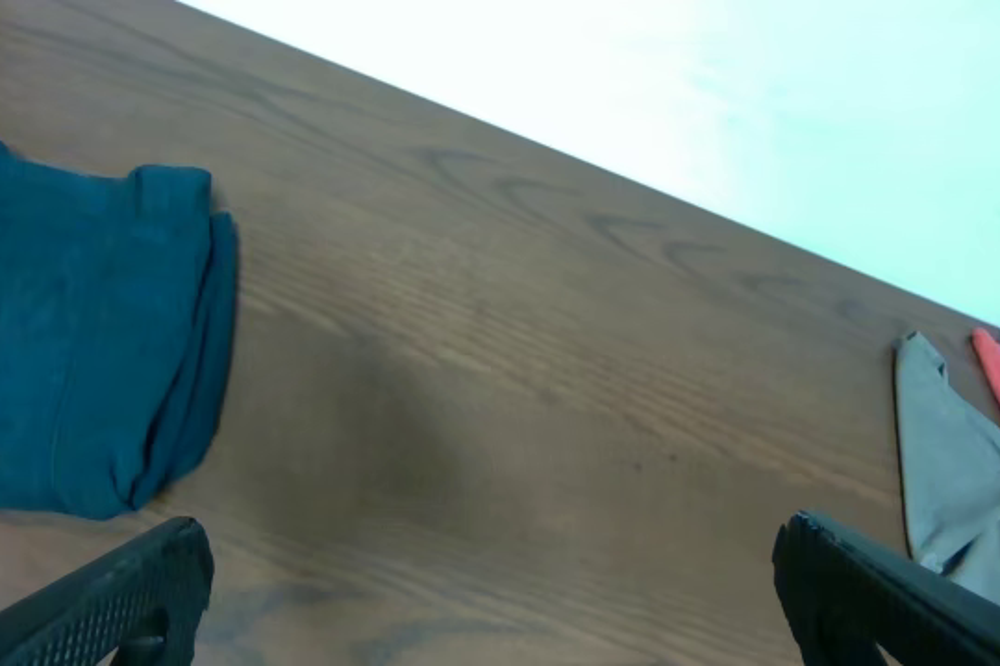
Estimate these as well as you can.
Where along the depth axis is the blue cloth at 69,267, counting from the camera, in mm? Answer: Approx. 394mm
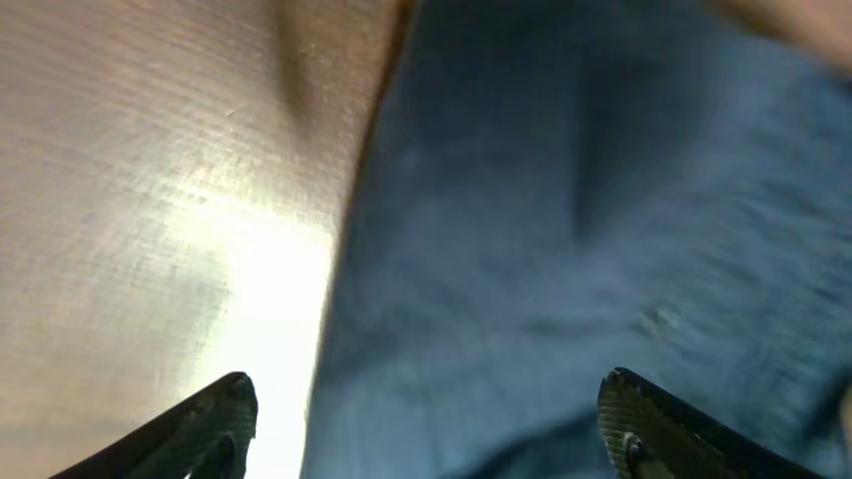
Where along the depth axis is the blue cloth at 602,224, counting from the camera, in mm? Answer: Approx. 177mm
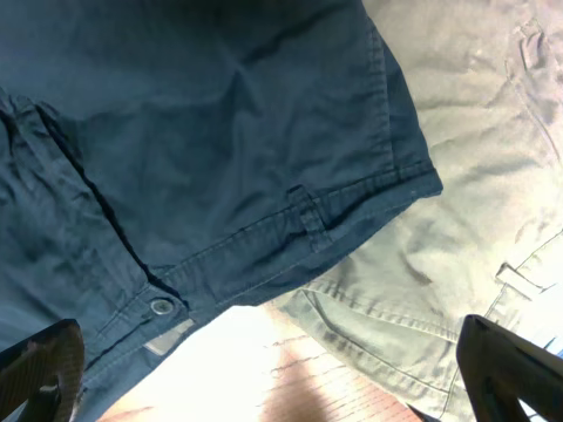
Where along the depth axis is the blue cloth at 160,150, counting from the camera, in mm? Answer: Approx. 221mm
